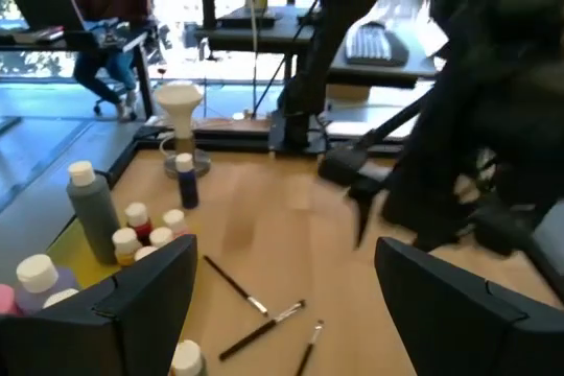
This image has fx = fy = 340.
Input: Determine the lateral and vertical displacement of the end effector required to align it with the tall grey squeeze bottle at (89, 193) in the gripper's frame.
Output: 0.220 meters left and 0.093 meters down
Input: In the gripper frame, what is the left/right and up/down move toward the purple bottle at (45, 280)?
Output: 0.194 meters left and 0.119 meters down
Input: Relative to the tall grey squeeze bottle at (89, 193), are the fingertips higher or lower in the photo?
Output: lower
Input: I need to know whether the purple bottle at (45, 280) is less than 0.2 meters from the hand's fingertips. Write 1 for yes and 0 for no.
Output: 0
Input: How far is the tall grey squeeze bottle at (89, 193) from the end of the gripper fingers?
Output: roughly 0.385 meters
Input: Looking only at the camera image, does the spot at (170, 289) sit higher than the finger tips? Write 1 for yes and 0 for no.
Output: 0
